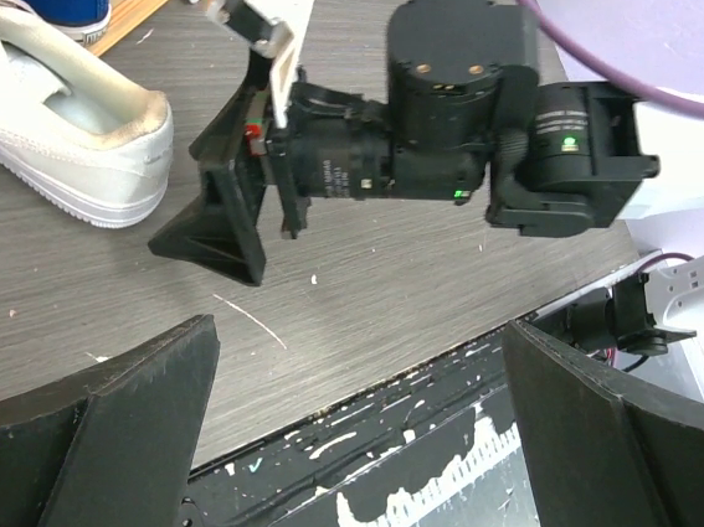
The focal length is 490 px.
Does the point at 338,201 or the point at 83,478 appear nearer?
the point at 83,478

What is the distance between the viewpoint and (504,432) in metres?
0.536

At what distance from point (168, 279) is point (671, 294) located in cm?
48.9

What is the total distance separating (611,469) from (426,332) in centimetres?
44.1

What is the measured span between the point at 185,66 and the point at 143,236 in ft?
0.572

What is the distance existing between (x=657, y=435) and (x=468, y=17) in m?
0.191

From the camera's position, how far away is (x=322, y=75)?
543 millimetres

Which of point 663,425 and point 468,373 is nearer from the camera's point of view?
point 663,425

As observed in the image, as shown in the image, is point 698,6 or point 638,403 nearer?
point 638,403

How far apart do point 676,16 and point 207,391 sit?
88.3cm

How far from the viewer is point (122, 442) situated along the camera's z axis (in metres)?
0.090

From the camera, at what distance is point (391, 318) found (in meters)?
0.503

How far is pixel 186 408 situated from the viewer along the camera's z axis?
12.2cm

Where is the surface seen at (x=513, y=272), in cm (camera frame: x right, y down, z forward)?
(20.7, 1.1, 61.7)

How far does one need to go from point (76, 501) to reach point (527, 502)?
0.557 metres

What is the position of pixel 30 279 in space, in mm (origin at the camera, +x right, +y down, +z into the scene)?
(-231, 12, 354)

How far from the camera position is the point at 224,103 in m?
0.471

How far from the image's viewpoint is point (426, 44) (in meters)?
0.205

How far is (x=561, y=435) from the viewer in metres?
0.104

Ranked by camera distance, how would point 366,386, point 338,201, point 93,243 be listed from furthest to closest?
1. point 338,201
2. point 366,386
3. point 93,243

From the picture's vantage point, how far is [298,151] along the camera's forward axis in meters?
0.275

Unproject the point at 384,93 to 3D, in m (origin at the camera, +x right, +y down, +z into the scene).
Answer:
(0.039, -0.204, 0.585)

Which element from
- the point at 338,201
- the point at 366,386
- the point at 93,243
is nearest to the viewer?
the point at 93,243
